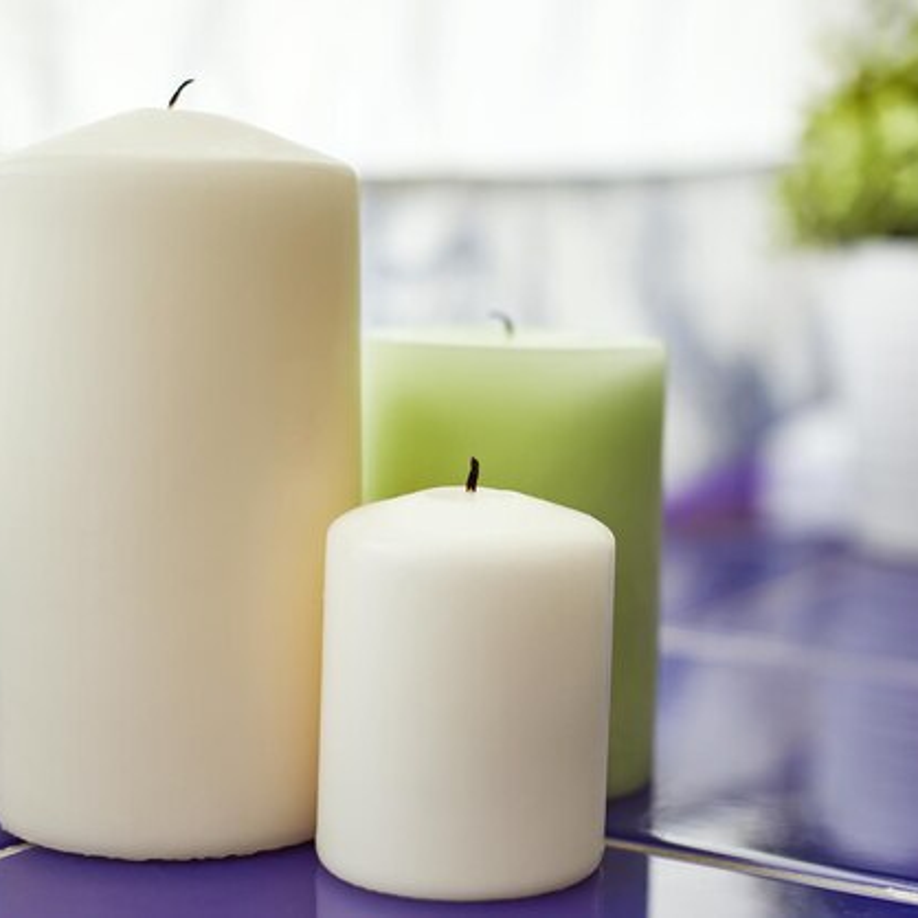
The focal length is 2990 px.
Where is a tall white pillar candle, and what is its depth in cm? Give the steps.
Location: (163, 479)
Endpoints: (150, 855), (176, 110)
Span in the image = √((176 − 150)² + (855 − 110)²) = 745 px
True span ≈ 14.7 cm
Depth = focal length × true span / span in the image = 2990 × 14.7 / 745 = 59.0 cm
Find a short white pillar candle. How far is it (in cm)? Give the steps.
Location: (466, 692)
Endpoints: (457, 899), (475, 464)
Span in the image = √((475 − 457)² + (899 − 464)²) = 435 px
True span ≈ 8.5 cm
Depth = focal length × true span / span in the image = 2990 × 8.5 / 435 = 58.4 cm
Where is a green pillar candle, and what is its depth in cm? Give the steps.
Location: (539, 451)
Endpoints: (446, 332), (648, 776)
Span in the image = √((648 − 446)² + (776 − 332)²) = 488 px
True span ≈ 10.6 cm
Depth = focal length × true span / span in the image = 2990 × 10.6 / 488 = 64.9 cm
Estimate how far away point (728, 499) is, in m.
1.166
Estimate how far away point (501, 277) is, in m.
0.991
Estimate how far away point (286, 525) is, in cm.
60.1
